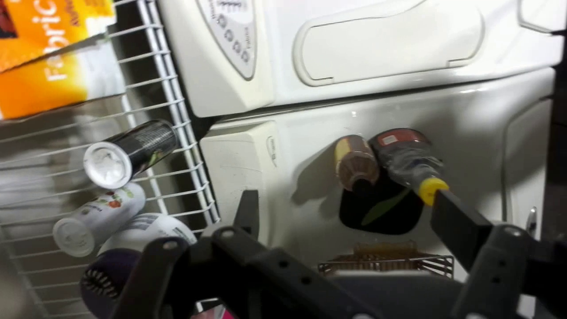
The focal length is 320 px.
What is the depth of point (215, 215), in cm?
39.5
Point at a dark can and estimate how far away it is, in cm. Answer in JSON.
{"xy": [121, 156], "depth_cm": 26.5}
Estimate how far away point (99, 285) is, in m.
0.30
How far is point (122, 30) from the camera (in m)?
0.33
